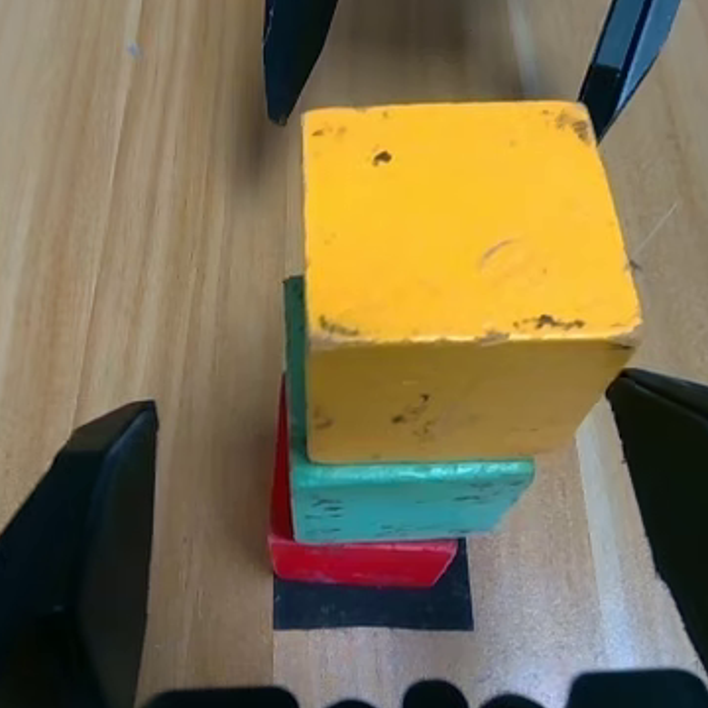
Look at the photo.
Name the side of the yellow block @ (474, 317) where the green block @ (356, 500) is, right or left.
left
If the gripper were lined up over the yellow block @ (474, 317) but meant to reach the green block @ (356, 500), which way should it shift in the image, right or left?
left
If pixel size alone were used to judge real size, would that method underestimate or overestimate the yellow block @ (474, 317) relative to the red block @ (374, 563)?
overestimate
